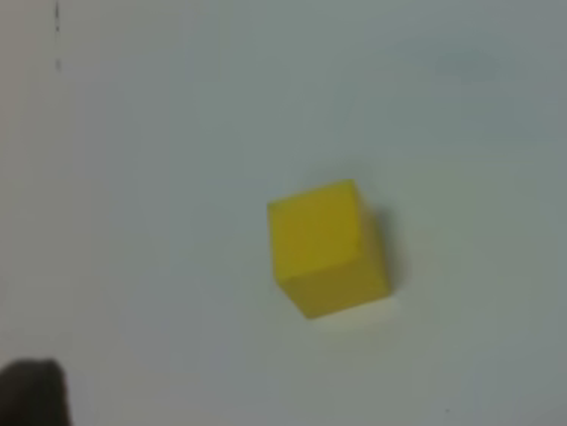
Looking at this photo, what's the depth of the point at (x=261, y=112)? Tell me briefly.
Close to 51.2 cm.
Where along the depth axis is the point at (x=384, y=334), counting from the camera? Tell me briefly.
Looks like 41.2 cm.
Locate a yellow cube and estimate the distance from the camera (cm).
(x=325, y=247), 39.0 cm
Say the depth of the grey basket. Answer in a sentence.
This image doesn't seem to have a grey basket in it.
